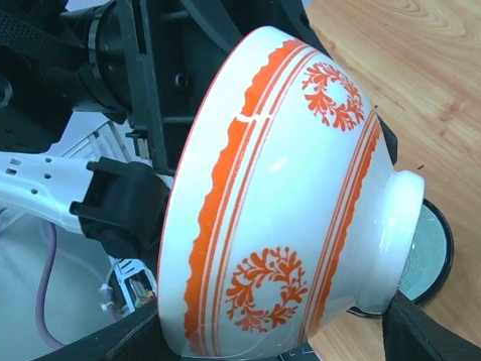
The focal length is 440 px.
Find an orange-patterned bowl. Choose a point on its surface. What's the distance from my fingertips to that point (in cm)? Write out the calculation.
Where the fingertips would meet: at (284, 296), depth ≈ 14.9 cm
Orange-patterned bowl: at (291, 217), depth ≈ 10.5 cm
Forward = object depth - fingertip depth = 10.5 - 14.9 = -4.4 cm
Right of the fingertips ≈ 0.4 cm
Down from the fingertips ≈ -2.5 cm
Total distance = √(forward² + right² + down²) = √((-4.4)² + 0.4² + (-2.5)²) = 5.1 cm
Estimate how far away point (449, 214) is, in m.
0.446
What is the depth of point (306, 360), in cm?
43.5
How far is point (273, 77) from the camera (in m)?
0.109
